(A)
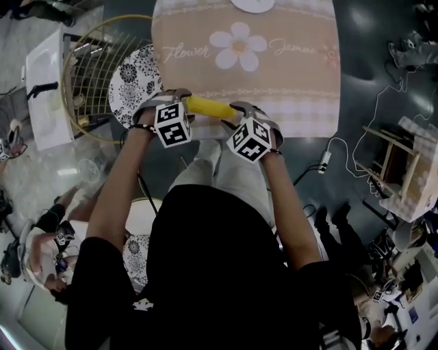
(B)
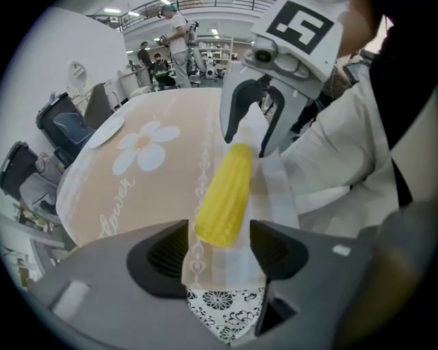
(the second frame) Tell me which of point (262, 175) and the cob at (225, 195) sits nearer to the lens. The cob at (225, 195).
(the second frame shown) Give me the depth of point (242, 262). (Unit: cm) 10.1 cm.
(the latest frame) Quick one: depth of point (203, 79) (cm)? 320.0 cm.
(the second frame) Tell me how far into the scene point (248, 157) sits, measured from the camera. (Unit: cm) 14.7 cm.
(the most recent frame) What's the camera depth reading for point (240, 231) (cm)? 12.4 cm.
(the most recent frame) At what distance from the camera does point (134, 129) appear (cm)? 22.5 cm.
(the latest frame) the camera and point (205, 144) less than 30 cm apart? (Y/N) Y.
